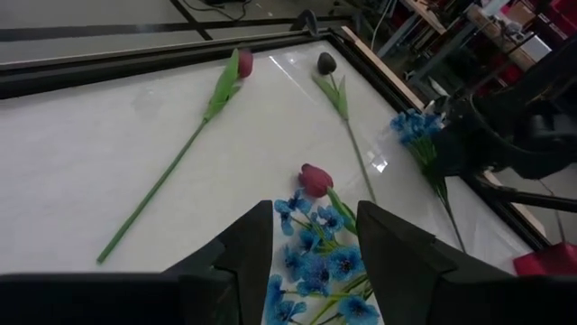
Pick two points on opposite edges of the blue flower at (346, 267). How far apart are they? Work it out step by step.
Real span: about 2.7 cm
Edge pixels: (340, 248), (350, 279)
Span in pixels = sqrt((350 - 340)^2 + (279 - 248)^2) = 33 px
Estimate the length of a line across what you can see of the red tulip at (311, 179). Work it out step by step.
Real span: about 3.8 cm
Edge pixels: (300, 174), (327, 188)
Span in pixels = sqrt((327 - 300)^2 + (188 - 174)^2) = 30 px
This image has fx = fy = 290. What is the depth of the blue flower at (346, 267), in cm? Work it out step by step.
Depth = focal length * real span / span in pixels = 290 * 2.7 / 33 = 23.7 cm
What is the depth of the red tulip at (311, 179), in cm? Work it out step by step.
Depth = focal length * real span / span in pixels = 290 * 3.8 / 30 = 36.7 cm
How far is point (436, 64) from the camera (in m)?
2.748
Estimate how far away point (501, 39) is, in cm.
214.6
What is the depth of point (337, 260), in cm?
26.3
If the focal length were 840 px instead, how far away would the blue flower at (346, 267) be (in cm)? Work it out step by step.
Depth = focal length * real span / span in pixels = 840 * 2.7 / 33 = 68.7 cm
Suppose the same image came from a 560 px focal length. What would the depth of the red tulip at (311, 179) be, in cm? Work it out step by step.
Depth = focal length * real span / span in pixels = 560 * 3.8 / 30 = 70.9 cm
